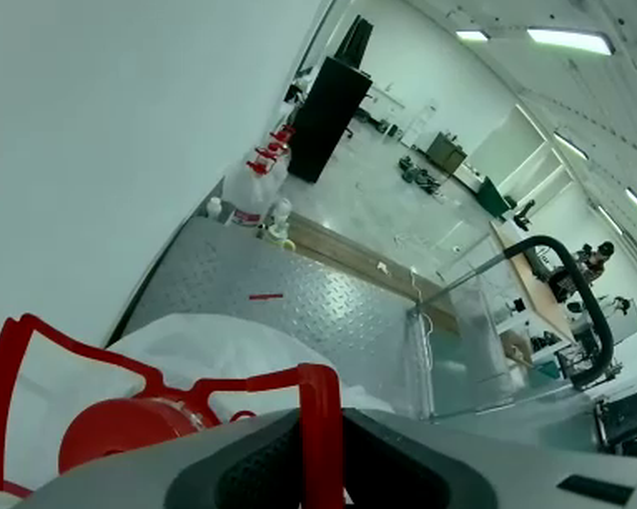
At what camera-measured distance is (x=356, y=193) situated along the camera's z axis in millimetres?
2747

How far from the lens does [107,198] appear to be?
1.323 feet

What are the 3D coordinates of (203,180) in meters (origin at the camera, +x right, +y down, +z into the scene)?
(-0.453, -0.302, 0.948)

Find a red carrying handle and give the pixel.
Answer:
(320, 438)

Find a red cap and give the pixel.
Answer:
[112,434]

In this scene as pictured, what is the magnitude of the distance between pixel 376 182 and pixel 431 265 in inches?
53.78

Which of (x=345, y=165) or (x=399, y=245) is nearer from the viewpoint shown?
(x=399, y=245)

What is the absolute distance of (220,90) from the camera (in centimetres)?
69.4

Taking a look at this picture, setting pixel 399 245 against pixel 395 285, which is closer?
pixel 395 285

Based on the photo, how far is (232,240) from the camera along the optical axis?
2.942ft

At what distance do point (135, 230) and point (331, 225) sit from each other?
65.32 inches

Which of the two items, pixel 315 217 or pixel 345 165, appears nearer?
pixel 315 217

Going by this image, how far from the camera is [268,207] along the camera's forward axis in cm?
141.0

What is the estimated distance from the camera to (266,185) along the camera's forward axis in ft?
4.422

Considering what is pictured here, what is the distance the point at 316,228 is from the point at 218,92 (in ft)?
3.997

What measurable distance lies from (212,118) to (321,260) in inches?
39.10

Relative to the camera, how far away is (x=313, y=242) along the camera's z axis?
167.2 cm

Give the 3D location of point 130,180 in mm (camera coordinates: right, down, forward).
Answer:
(-396, -168, 461)

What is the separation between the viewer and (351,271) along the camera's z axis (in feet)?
5.338
